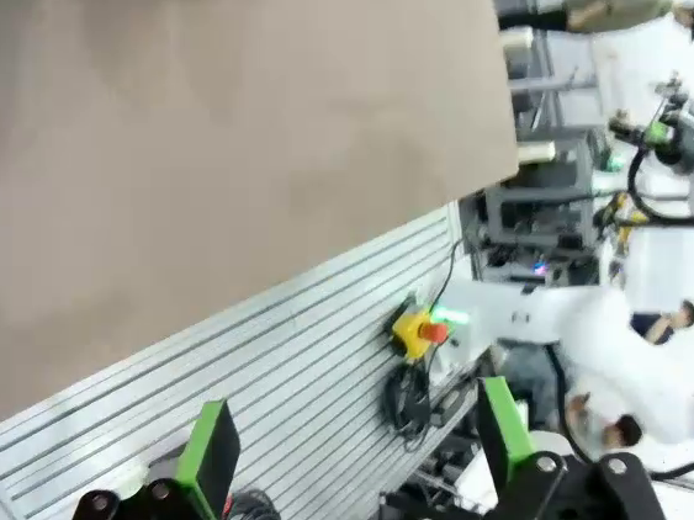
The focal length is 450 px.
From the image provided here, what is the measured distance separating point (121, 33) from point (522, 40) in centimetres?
122.6

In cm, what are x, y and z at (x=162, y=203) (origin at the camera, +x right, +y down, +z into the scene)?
(-16.0, -4.9, 36.5)

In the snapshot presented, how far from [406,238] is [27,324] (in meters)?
0.696

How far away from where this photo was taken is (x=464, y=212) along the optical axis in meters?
2.608

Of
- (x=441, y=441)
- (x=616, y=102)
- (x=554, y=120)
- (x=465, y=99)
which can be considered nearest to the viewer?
(x=465, y=99)

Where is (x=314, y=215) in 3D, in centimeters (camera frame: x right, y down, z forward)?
(-3.6, -5.1, 50.2)

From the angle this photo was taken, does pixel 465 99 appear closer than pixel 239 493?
No

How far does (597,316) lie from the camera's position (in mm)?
705

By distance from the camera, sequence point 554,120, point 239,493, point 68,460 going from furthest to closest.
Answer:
point 554,120 > point 239,493 > point 68,460

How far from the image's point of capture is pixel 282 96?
0.456 metres

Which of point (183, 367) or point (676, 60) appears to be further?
point (676, 60)

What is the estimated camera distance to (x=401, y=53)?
60.6 centimetres

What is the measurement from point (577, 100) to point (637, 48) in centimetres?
76.1

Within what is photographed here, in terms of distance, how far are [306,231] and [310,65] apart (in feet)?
0.625

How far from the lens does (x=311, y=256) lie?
50.3cm

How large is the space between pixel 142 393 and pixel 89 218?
26.5 cm

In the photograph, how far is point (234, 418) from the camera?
59.3cm

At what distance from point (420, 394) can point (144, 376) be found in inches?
22.75

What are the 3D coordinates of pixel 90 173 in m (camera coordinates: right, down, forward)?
(-0.204, -0.071, 0.313)

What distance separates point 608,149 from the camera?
8.242ft

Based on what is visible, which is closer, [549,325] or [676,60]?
[549,325]

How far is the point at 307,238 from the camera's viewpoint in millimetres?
497

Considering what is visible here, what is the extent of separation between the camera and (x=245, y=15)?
40.8 centimetres
